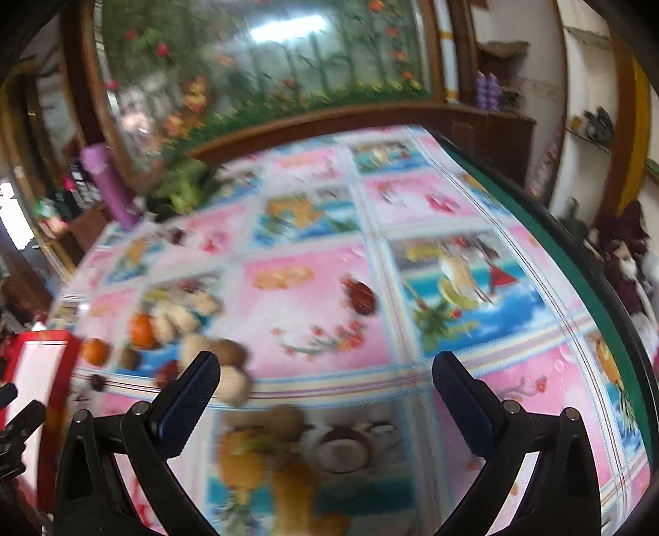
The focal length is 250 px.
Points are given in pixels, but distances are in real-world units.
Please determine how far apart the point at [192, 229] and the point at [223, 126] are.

Approximately 105.4 centimeters

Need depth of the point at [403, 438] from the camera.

Approximately 11.7 centimeters

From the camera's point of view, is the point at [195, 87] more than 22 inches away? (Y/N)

Y

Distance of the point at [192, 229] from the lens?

Approximately 33.6 centimeters

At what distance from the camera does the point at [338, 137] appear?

Approximately 46.8 centimeters

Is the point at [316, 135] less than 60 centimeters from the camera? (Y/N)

N

